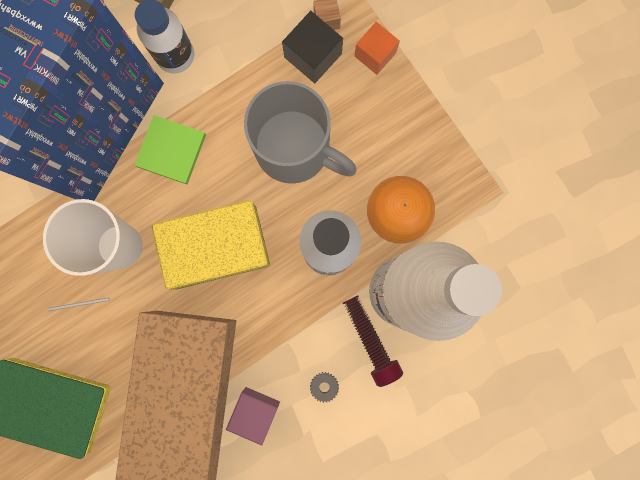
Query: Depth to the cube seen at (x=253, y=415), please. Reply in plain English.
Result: Approximately 599 millimetres.
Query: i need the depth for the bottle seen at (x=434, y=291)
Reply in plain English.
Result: The depth is 395 millimetres.
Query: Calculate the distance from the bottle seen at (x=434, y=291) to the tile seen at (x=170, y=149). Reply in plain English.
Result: Approximately 374 millimetres.
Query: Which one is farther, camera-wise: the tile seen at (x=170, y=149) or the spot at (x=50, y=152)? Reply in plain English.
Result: My answer is the tile seen at (x=170, y=149).
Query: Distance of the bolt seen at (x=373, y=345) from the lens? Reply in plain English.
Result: It's roughly 620 millimetres from the lens.
